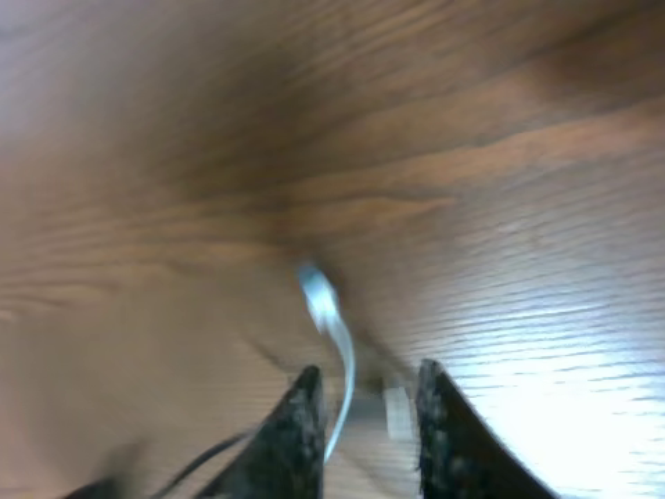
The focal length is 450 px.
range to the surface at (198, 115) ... 28 centimeters
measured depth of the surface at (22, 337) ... 46 centimeters
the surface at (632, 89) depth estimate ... 16 centimeters
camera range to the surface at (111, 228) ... 35 centimeters
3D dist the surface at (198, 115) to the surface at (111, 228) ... 13 centimeters
